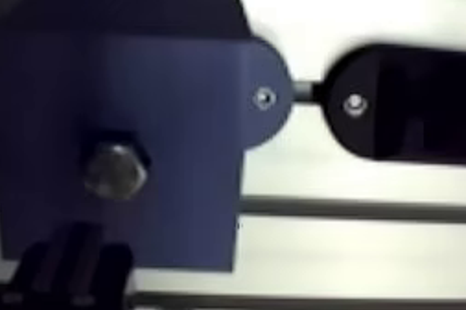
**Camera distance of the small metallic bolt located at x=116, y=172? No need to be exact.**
Looks like 20 cm.

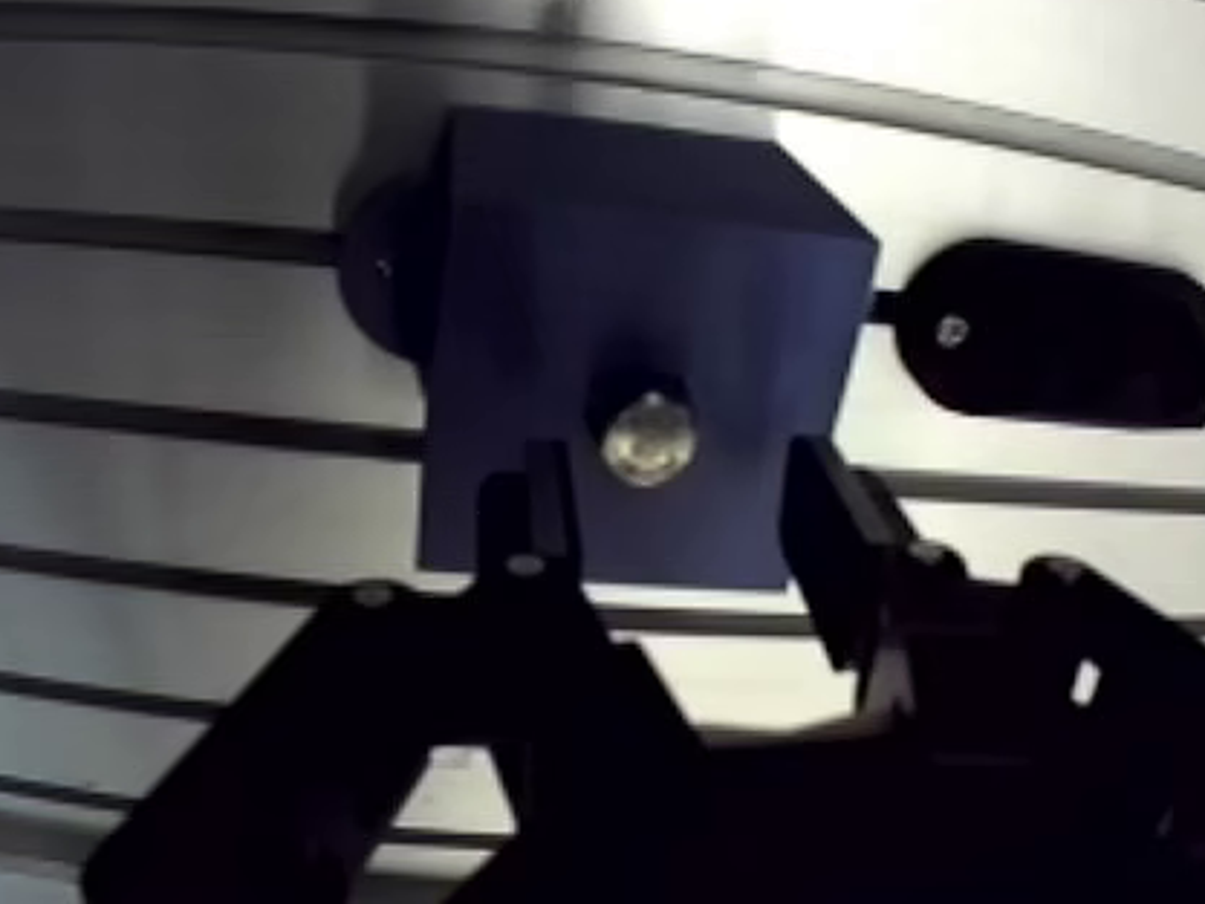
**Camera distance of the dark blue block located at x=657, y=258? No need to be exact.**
Looks like 18 cm.

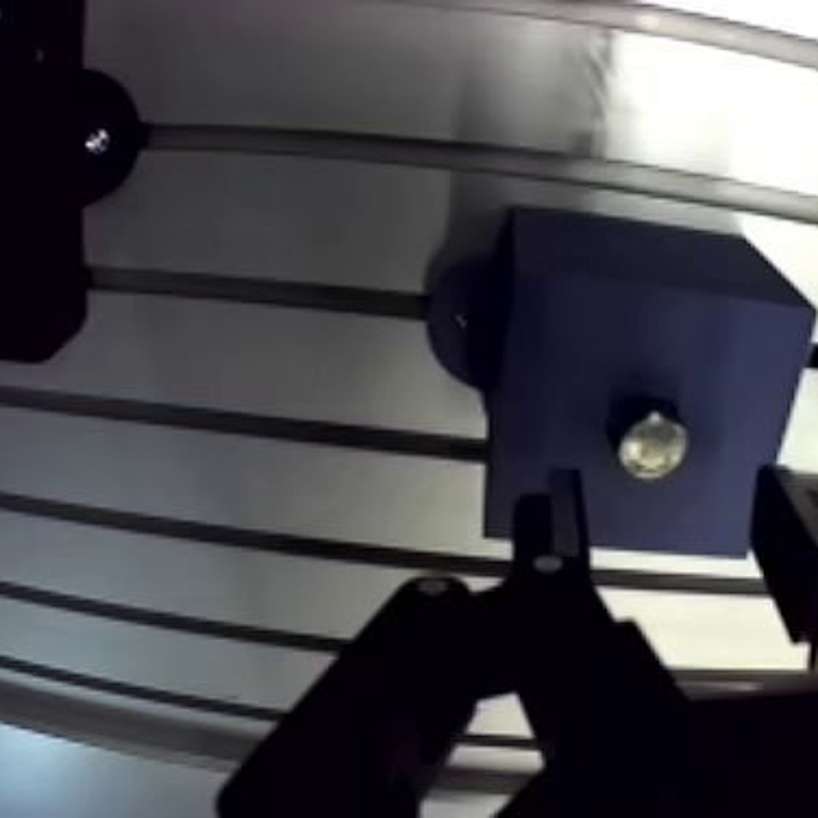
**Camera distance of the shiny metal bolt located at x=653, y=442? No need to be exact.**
Looks like 20 cm.

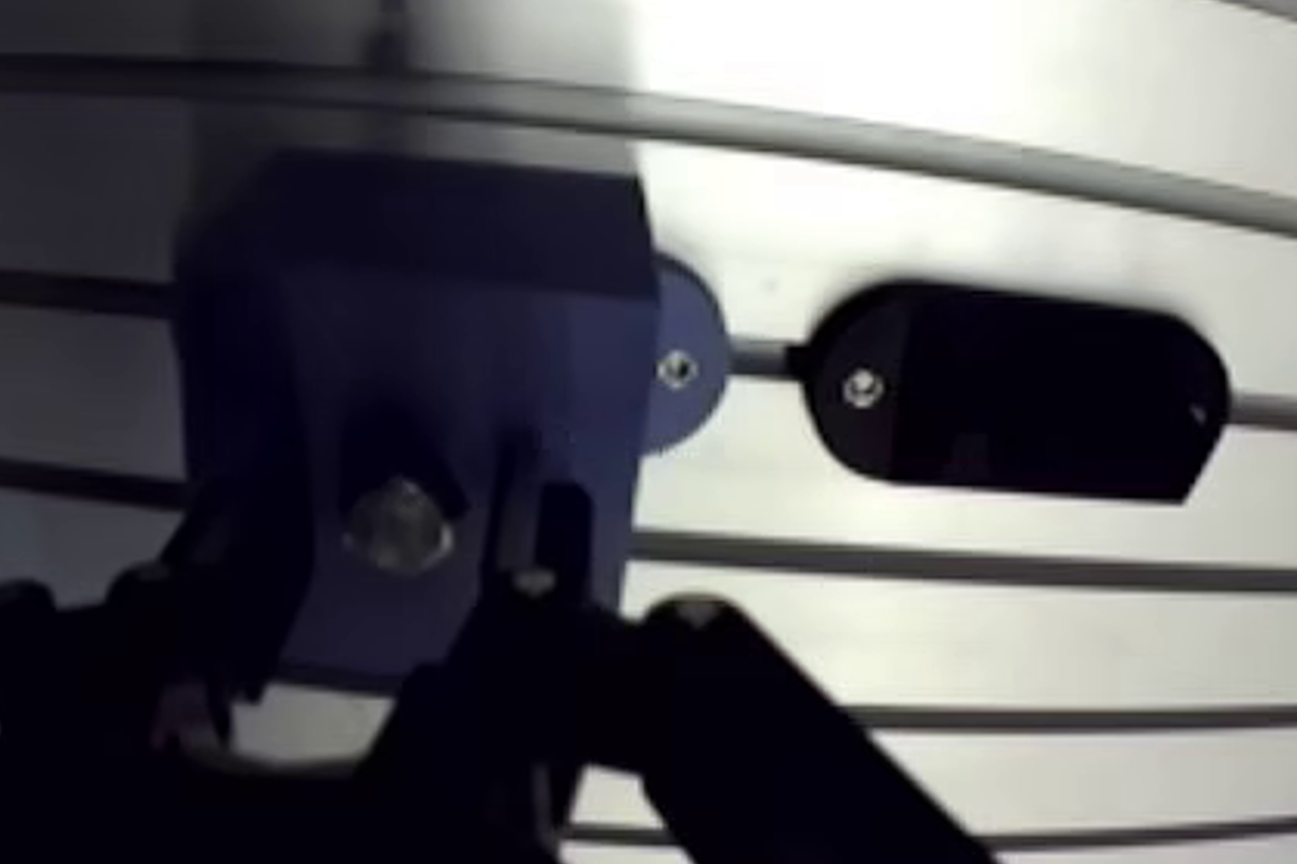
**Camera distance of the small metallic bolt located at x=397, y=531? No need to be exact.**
Looks like 18 cm.

